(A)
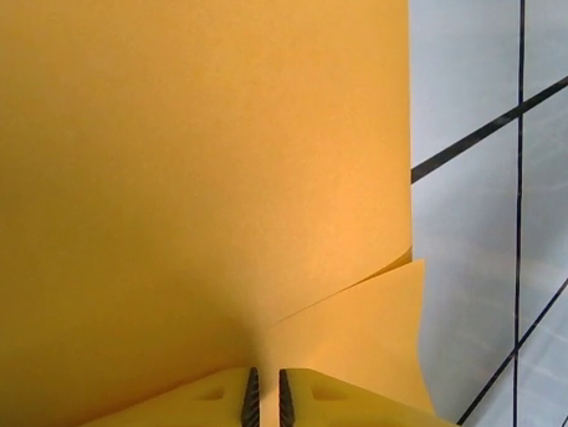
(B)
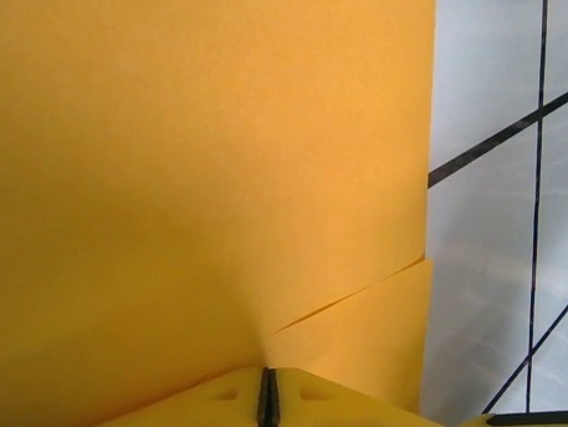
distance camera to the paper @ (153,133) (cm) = 7
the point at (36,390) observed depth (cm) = 6
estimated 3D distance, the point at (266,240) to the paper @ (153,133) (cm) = 3
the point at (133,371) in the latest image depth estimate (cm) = 7
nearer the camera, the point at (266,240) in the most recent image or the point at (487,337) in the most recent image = point at (266,240) in the most recent image
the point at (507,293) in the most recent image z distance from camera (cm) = 18
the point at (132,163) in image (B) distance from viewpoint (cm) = 7
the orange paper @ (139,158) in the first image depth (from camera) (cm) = 7
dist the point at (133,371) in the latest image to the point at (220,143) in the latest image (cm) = 4
